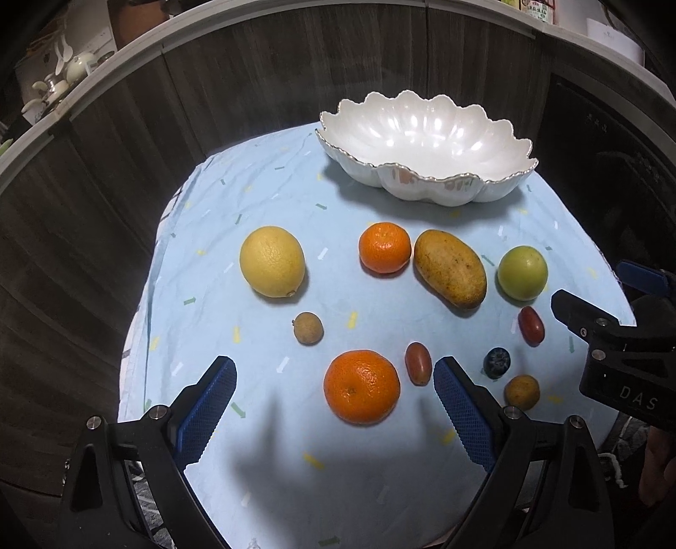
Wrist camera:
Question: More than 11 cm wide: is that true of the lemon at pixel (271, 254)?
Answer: No

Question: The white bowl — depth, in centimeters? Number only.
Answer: 32.5

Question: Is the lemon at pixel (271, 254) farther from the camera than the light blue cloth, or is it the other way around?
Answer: lemon

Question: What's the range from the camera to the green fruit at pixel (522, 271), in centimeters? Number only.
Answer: 16.9

